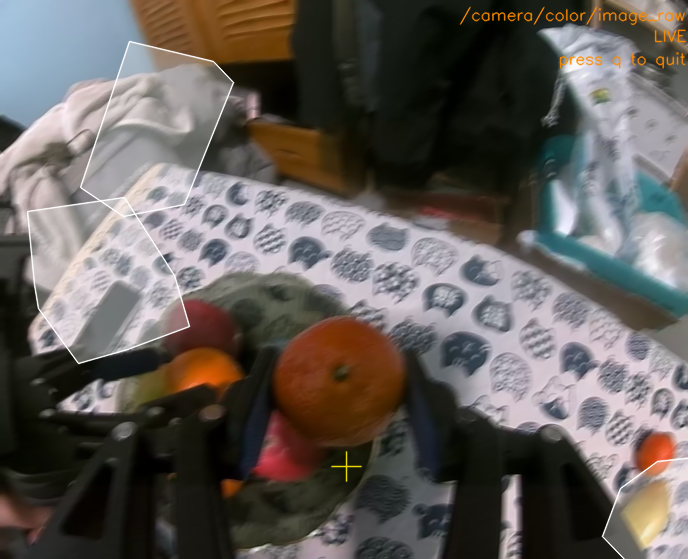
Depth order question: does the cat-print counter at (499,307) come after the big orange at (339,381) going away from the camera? yes
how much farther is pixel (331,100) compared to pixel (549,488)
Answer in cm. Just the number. 44.1
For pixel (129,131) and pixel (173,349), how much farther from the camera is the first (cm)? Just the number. 15.8
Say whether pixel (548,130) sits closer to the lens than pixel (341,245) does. no
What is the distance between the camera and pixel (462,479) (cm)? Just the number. 5.4
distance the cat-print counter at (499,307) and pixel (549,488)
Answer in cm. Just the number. 22.3
